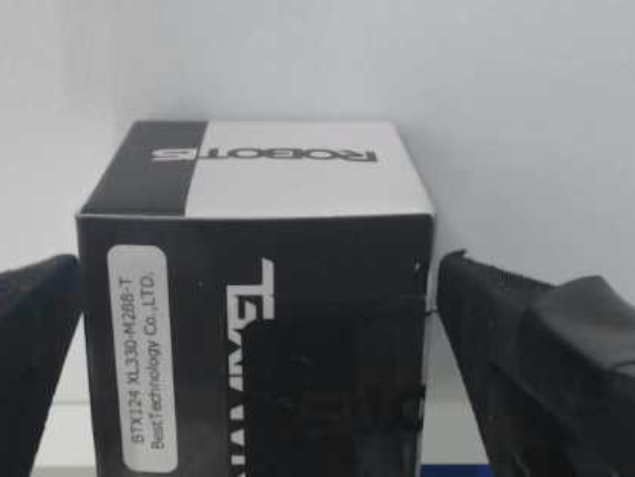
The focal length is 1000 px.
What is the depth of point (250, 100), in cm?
17.9
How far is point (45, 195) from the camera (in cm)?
18.7
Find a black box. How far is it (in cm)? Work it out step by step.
Pixel: (259, 382)
Edge pixels: (87, 342), (424, 340)
Apparent size = sqrt((424 - 87)^2 + (342 - 340)^2) = 337 px
Real size: about 4.7 cm
Depth = focal length * real size / apparent size = 1000 * 4.7 / 337 = 13.9 cm
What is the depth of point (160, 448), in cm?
14.5
